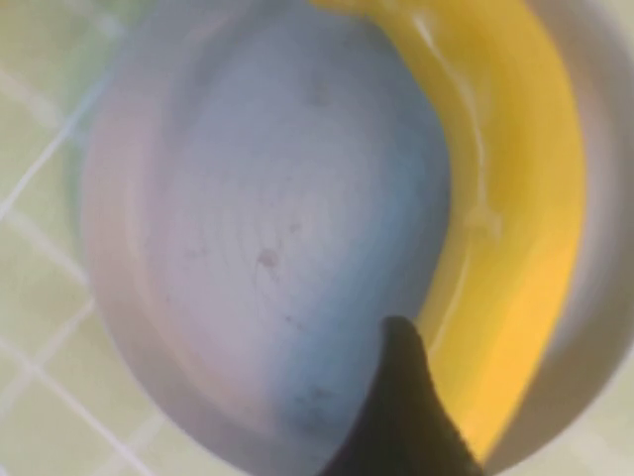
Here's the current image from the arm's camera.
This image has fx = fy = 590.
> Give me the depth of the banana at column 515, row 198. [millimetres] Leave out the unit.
174
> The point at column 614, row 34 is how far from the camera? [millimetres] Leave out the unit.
192
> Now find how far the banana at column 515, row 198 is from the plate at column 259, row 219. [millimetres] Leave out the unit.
90
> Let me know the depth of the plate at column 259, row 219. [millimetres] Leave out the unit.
218
